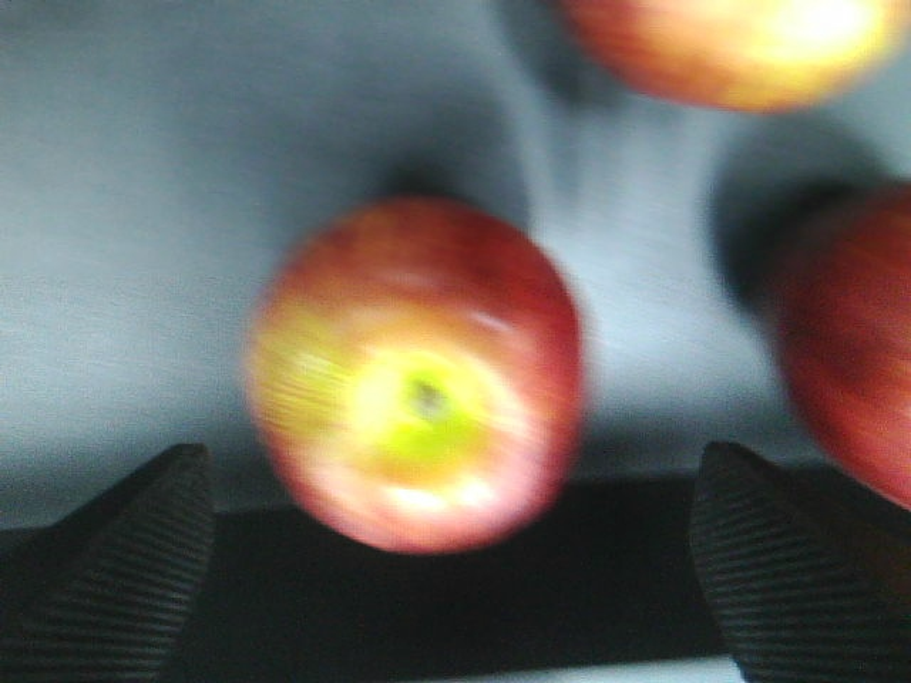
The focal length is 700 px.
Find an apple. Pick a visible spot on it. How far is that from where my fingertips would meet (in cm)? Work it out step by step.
Where the fingertips would meet: pixel (455, 494), depth ≈ 12.0 cm
Apple: pixel (416, 352), depth ≈ 12.5 cm
Ahead = object depth − fingertip depth = 12.5 − 12.0 = 0.5 cm
Right of the fingertips ≈ -0.7 cm
Down from the fingertips ≈ -2.4 cm
Straight-line distance = √(ahead² + right² + down²) = √(0.5² + (-0.7)² + (-2.4)²) = 2.5 cm
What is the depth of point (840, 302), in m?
0.146
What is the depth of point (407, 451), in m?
0.132
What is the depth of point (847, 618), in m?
0.074
